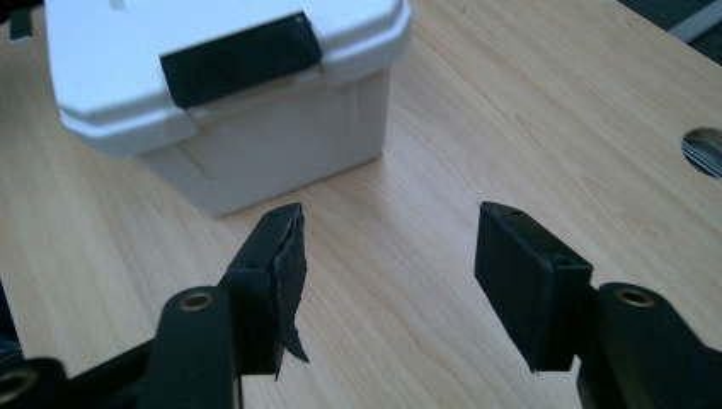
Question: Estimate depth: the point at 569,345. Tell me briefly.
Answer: Roughly 7.0 centimetres from the viewpoint.

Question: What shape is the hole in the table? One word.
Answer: Round

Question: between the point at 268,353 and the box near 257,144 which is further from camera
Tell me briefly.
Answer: I'd go with the box near 257,144.

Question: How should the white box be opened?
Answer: Release the black latch, then lift the lid.

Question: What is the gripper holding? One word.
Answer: Nothing

